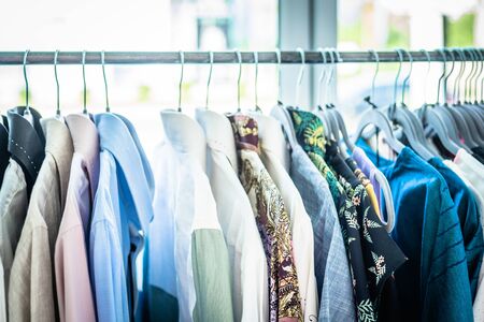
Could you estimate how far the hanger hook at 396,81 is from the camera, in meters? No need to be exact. 1.84 m.
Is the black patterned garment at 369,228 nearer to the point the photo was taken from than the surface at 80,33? Yes.
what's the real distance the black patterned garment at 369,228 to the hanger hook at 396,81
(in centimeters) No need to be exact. 49 cm.
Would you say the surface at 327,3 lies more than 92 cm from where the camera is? Yes.
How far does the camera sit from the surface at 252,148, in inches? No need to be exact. 63 in.
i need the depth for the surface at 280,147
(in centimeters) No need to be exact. 163 cm.
